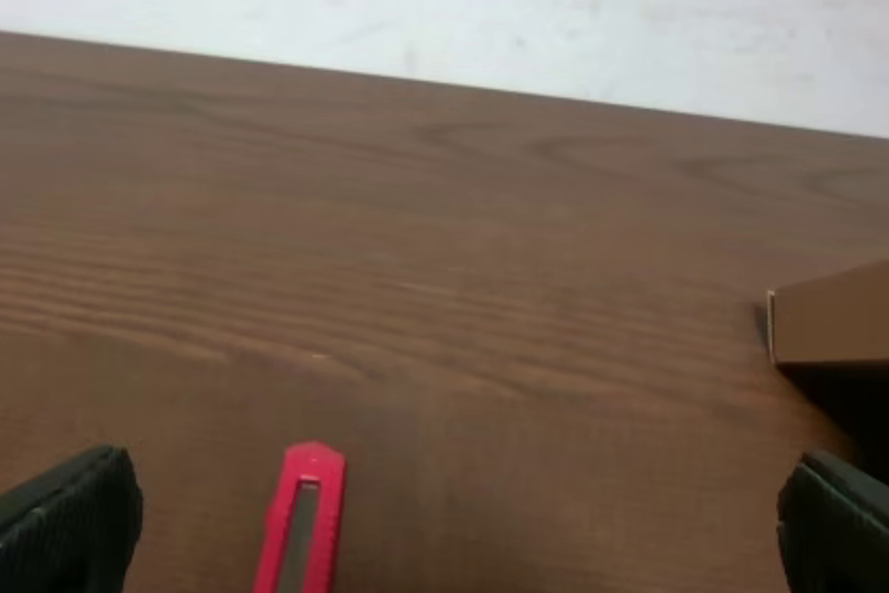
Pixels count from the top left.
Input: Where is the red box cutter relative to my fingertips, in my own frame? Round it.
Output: Left by 2 inches, then down by 5 inches, then forward by 4 inches.
